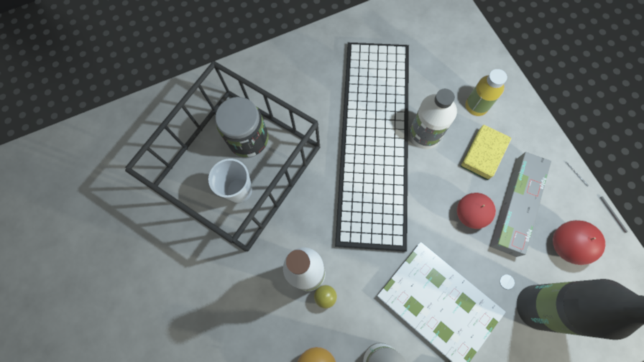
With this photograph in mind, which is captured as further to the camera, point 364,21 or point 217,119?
point 364,21

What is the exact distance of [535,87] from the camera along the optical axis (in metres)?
1.566

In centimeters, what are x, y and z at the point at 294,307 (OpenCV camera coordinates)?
(-4.9, 22.3, 70.7)

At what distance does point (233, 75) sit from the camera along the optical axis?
715mm

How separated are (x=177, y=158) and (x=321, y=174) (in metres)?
0.286

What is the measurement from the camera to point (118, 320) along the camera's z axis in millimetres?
708

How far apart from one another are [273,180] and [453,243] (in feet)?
1.143

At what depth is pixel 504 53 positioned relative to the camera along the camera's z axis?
2.772 ft

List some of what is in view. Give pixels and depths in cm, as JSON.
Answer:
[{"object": "ball", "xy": [325, 296], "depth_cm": 67.2}, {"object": "jar", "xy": [241, 126], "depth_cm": 69.7}, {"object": "bottle", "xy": [486, 93], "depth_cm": 72.9}]

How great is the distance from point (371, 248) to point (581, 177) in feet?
1.391

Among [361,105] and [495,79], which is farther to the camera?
[361,105]

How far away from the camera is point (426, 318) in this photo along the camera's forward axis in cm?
68.2

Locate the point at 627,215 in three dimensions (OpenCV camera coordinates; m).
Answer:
(1.079, 0.123, 1.409)

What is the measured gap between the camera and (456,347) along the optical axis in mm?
667

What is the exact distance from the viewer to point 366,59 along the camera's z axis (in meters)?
0.831

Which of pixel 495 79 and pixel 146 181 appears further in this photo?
pixel 495 79

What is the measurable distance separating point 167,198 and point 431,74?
1.883ft

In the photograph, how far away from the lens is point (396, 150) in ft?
2.525
